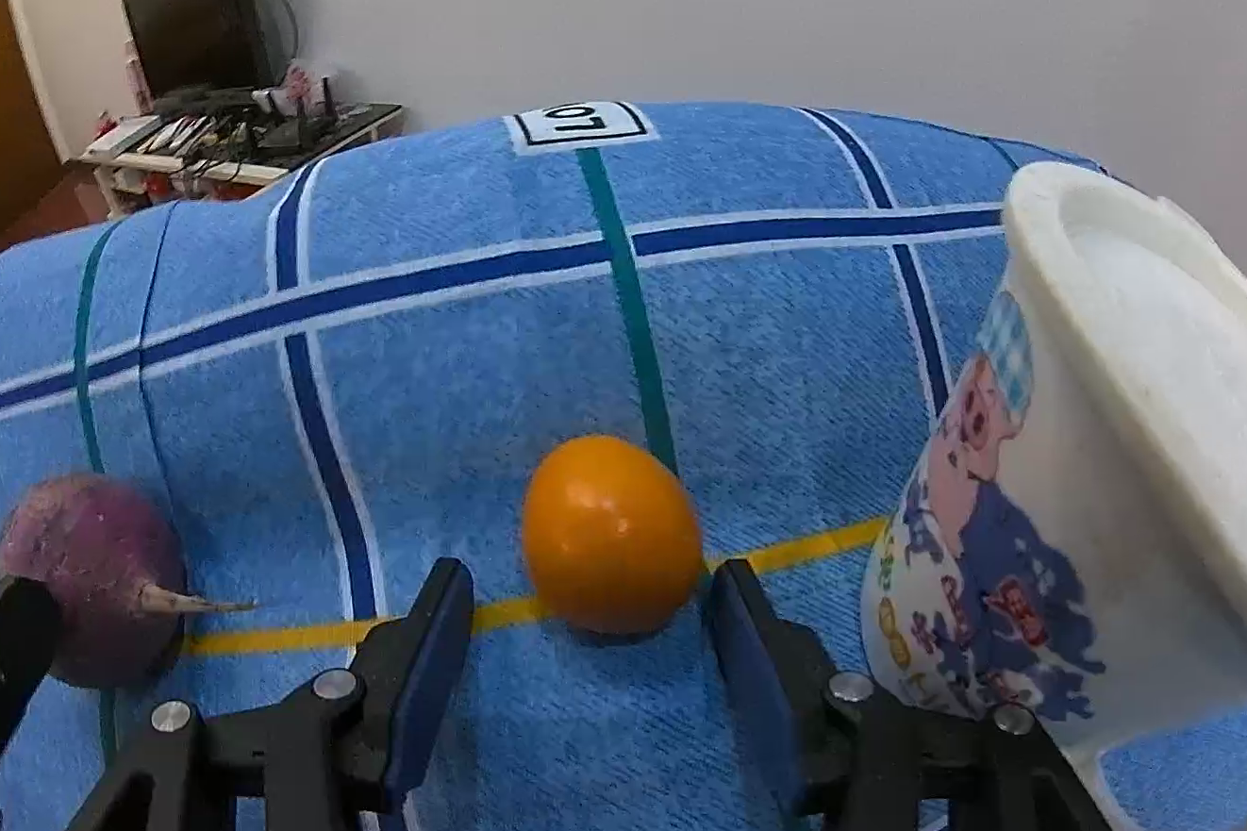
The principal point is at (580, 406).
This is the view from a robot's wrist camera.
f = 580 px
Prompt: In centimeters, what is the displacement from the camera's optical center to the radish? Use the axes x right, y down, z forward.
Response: (-10.1, 3.0, 9.3)

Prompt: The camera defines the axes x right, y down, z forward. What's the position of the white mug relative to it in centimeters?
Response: (5.6, 1.6, 4.9)

